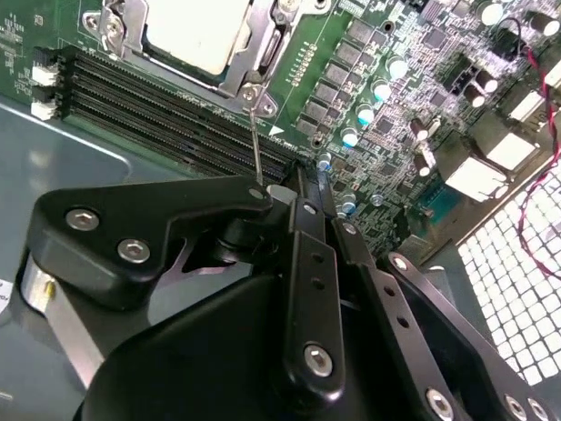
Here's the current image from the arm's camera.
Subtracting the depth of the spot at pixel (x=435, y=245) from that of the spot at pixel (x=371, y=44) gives -0.039 metres.
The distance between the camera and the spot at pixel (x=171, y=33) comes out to 0.165 metres.
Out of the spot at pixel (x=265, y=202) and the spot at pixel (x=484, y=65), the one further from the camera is the spot at pixel (x=484, y=65).
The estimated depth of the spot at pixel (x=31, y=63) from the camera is 0.189 metres.
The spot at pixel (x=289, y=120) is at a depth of 0.194 metres.
